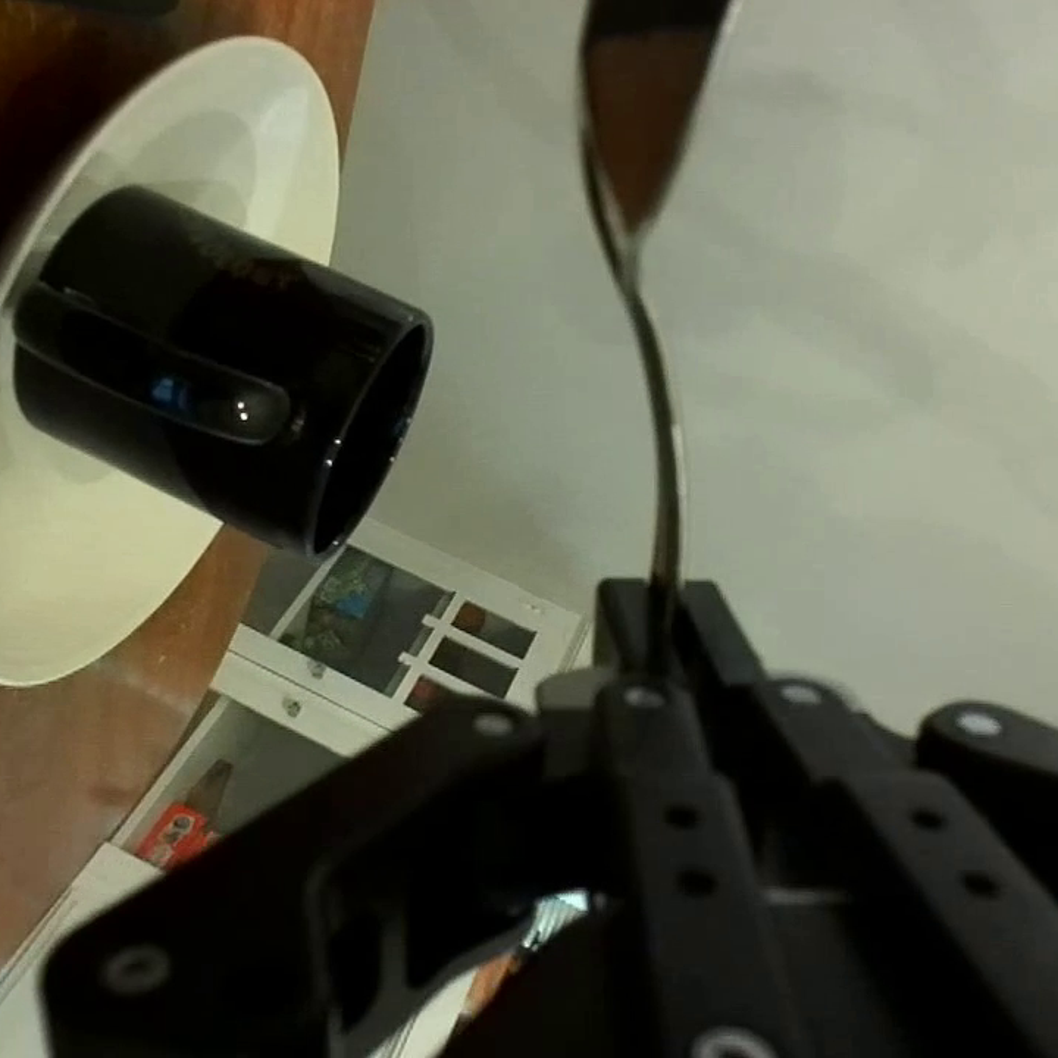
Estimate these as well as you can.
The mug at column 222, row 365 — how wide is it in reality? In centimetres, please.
Approximately 7.6 cm

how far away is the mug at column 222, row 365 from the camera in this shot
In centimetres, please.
Approximately 26.4 cm

